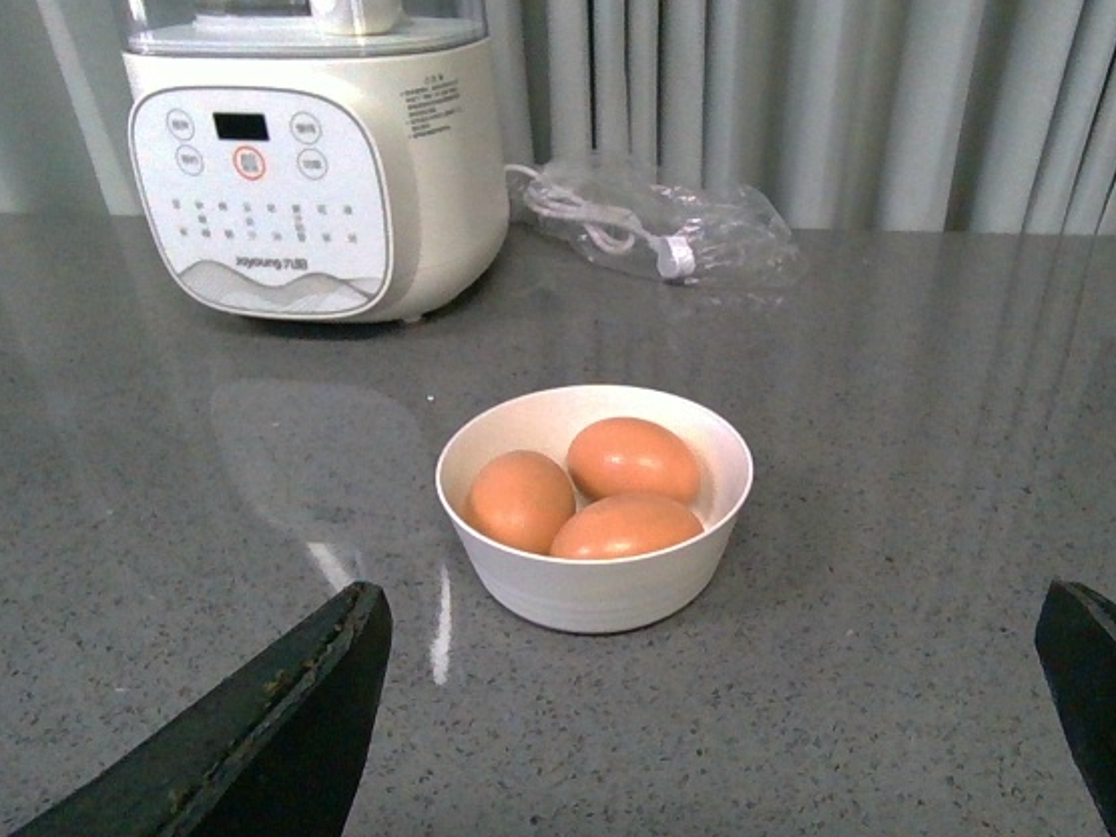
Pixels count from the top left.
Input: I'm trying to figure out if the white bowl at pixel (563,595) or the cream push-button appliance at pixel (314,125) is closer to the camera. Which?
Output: The white bowl.
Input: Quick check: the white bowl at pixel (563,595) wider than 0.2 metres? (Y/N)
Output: N.
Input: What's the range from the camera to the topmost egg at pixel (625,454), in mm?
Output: 326 millimetres.
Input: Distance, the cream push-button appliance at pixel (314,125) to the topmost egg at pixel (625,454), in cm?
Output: 26.2 centimetres.
